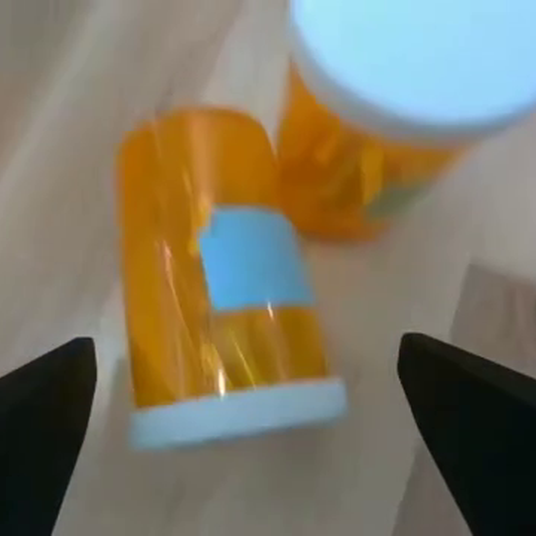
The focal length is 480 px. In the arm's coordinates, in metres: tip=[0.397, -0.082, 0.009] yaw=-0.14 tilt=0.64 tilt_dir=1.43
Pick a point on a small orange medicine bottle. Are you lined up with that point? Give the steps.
Small orange medicine bottle: pixel (219, 322)
Where the gripper would land if lowered straight down: (245, 356)
Offset right in the picture ~ -0.007 m
Offset up in the picture ~ 0.002 m
Picture right, in the arm's axes = (cos(yaw), sin(yaw)) = (cos(-0.14), sin(-0.14)) = (0.990, -0.140)
Picture up, in the arm's axes = (-sin(yaw), cos(yaw)) = (0.140, 0.990)
Move = offset right * picture right + offset up * picture up = -0.007 * (0.990, -0.140) + 0.002 * (0.140, 0.990) = (-0.007, 0.003) m
New position = tip + move = (0.397, -0.082) + (-0.007, 0.003) = (0.390, -0.079) m
Distance to move = sqrt((-0.007)**2 + 0.003**2) = 0.008 m
Lined up (within 0.02 m)? 0.008 < 0.02, so yes
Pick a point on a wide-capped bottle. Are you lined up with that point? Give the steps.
Wide-capped bottle: pixel (420, 90)
Where the gripper would land if lowered straight down: (245, 356)
Offset right in the picture ~ 0.022 m
Offset up in the picture ~ 0.031 m
Picture right, in the arm's axes = (cos(yaw), sin(yaw)) = (cos(-0.14), sin(-0.14)) = (0.990, -0.140)
Picture up, in the arm's axes = (-sin(yaw), cos(yaw)) = (0.140, 0.990)
Move = offset right * picture right + offset up * picture up = 0.022 * (0.990, -0.140) + 0.031 * (0.140, 0.990) = (0.026, 0.028) m
New position = tip + move = (0.397, -0.082) + (0.026, 0.028) = (0.423, -0.054) m
Distance to move = sqrt(0.026**2 + 0.028**2) = 0.038 m
Lined up (within 0.02 m)? 0.038 >= 0.02, so no
